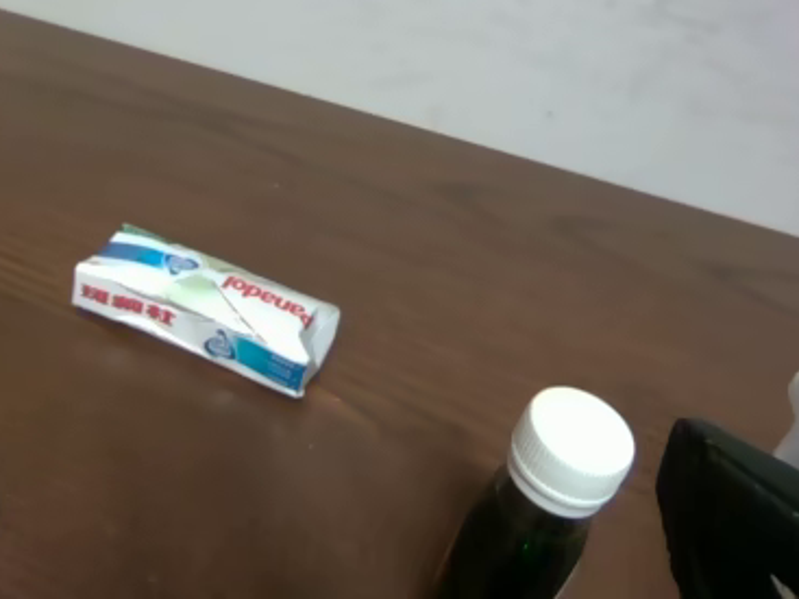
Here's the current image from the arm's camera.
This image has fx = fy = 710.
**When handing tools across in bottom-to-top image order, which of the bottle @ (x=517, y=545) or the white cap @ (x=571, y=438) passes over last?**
the white cap

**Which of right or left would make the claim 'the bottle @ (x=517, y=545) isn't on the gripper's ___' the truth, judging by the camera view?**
left

